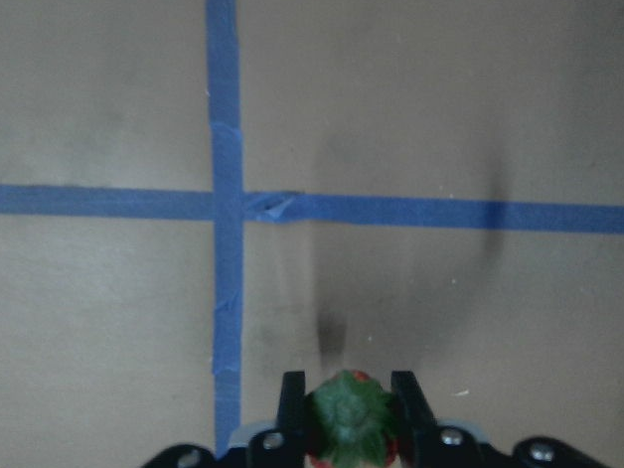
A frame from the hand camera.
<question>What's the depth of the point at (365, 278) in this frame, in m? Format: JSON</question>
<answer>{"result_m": 0.164}</answer>
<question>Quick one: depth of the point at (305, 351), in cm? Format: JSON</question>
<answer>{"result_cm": 17.0}</answer>
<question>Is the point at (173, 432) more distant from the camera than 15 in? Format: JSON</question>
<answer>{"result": false}</answer>
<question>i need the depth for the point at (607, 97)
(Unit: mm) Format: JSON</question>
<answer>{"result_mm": 150}</answer>
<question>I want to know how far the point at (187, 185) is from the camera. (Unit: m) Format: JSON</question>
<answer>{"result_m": 0.154}</answer>
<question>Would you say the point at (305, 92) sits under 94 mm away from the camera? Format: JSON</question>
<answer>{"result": false}</answer>
